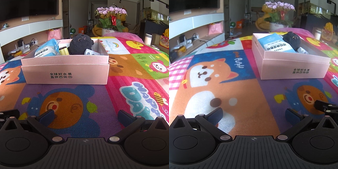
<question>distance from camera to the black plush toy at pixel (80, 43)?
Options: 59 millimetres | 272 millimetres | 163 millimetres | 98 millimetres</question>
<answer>272 millimetres</answer>
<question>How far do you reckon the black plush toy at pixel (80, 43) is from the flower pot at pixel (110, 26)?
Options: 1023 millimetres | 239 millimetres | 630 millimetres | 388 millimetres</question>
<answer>1023 millimetres</answer>
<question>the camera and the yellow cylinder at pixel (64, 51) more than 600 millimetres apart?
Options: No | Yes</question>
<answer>No</answer>
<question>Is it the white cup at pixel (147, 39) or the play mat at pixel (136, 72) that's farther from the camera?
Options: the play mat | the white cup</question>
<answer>the white cup</answer>
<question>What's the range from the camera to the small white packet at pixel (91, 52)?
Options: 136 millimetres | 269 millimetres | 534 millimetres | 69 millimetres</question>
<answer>269 millimetres</answer>
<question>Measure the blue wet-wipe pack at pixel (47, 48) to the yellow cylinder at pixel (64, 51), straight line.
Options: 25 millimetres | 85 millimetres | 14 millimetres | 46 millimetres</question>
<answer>46 millimetres</answer>
